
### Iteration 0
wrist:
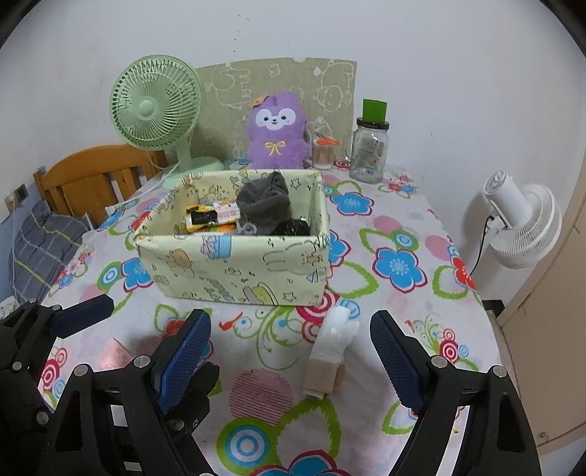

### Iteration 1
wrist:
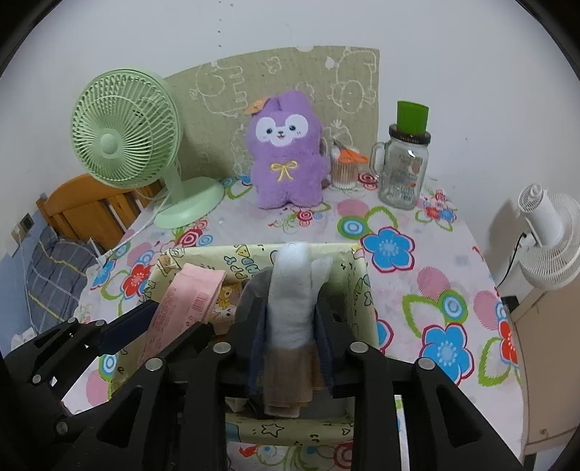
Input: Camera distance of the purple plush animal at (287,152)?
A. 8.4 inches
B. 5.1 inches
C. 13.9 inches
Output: C.
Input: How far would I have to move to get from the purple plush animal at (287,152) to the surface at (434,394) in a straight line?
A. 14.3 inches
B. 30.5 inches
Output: A.
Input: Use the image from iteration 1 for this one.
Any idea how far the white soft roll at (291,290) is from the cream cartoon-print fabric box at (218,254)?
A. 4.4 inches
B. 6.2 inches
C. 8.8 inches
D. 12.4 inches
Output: A.
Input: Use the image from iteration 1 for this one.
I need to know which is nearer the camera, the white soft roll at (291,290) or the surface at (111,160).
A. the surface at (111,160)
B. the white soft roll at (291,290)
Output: B.
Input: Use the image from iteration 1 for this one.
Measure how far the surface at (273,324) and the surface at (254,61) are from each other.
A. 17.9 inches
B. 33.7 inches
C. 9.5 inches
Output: A.
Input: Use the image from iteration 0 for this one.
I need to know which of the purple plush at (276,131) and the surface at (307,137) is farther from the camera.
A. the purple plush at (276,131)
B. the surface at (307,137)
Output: B.
